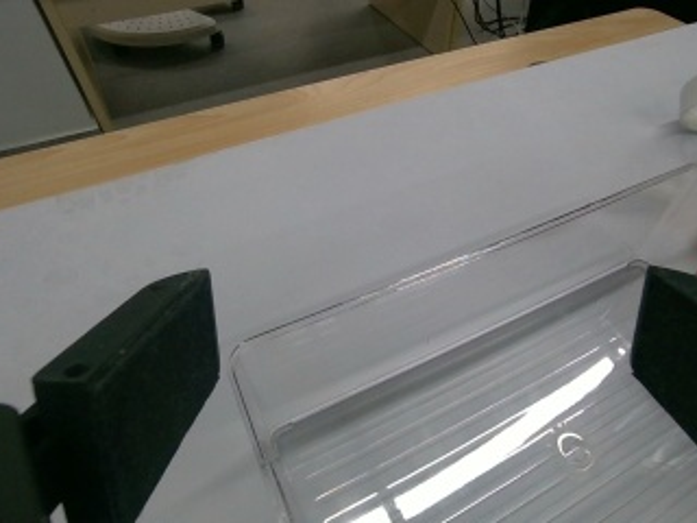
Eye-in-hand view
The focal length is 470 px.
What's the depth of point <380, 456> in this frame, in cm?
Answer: Its depth is about 21.7 cm.
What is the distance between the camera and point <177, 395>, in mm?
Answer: The depth is 80 mm.
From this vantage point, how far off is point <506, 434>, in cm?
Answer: Close to 22.2 cm.
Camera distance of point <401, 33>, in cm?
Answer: Somewhere near 183.2 cm.
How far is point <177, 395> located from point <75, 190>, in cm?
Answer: Somewhere around 31.9 cm.
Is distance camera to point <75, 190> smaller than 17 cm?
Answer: No.
